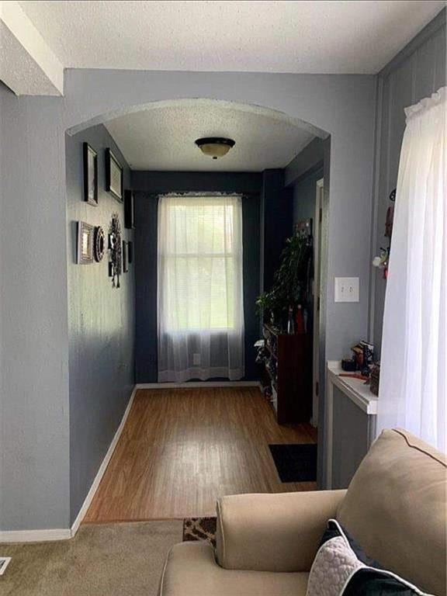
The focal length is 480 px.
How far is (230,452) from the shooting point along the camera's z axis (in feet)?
12.1

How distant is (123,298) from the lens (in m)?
4.52

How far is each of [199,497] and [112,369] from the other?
132 centimetres

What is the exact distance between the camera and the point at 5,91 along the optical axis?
232 cm

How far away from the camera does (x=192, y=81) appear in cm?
240

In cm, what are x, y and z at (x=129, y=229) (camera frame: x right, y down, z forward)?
(-95, -69, 486)

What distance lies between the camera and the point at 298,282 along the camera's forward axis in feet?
14.4

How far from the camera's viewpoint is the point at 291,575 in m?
1.55

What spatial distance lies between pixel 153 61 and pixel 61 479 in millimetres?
2119

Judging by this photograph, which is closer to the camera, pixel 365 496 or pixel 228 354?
pixel 365 496

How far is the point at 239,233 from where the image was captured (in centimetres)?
541

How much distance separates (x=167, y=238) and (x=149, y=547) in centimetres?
350

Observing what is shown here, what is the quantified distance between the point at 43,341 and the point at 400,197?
181 centimetres

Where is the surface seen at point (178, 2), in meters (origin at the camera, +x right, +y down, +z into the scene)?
(-0.16, -1.04, 1.71)

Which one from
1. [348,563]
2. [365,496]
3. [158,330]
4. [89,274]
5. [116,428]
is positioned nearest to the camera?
[348,563]

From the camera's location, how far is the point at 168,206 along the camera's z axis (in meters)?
5.34

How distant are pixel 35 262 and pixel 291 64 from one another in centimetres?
157

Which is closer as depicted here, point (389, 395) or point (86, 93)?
point (389, 395)

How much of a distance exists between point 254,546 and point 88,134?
7.82ft

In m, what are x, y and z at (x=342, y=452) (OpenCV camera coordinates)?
(0.59, 0.76, 2.38)

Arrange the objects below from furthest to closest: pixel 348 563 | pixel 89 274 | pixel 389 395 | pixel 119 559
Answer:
1. pixel 89 274
2. pixel 119 559
3. pixel 389 395
4. pixel 348 563

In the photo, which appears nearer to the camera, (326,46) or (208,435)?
(326,46)

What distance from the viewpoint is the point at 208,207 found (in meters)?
5.36
